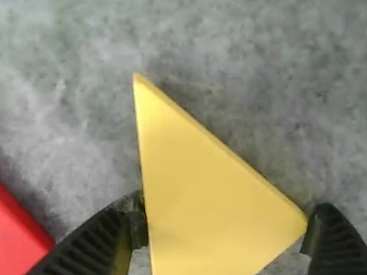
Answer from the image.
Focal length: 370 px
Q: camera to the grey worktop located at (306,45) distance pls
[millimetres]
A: 96 mm, roughly.
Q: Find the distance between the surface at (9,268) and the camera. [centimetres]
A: Approximately 11.6 cm.
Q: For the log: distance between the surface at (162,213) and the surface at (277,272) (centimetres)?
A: About 4.7 cm.
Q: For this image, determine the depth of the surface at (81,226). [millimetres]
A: I'd estimate 101 mm.
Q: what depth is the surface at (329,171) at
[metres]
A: Its depth is about 0.111 m.
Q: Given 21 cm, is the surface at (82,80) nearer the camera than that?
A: yes
